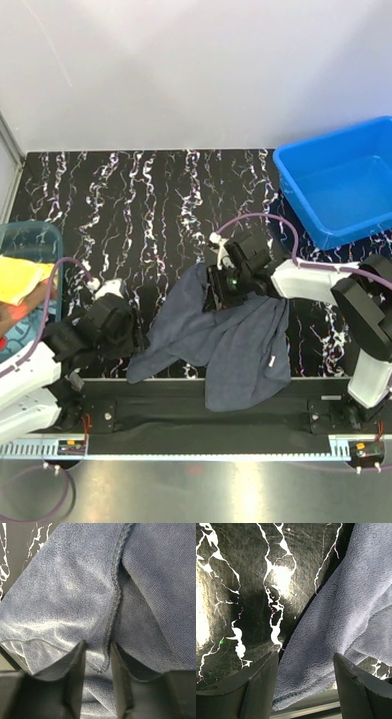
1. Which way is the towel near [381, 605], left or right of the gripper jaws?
right
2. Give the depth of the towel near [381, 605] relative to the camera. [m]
0.191
